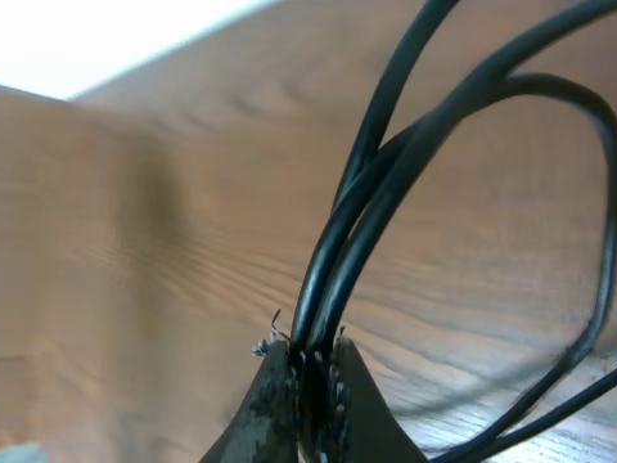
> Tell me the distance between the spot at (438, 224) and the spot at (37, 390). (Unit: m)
1.034 metres
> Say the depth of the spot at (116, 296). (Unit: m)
0.669 metres
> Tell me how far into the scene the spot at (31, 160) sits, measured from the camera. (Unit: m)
0.944 metres
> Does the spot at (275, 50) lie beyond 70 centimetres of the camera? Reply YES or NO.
NO
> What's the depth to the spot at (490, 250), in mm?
270 millimetres
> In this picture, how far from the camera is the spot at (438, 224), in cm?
29.5 centimetres
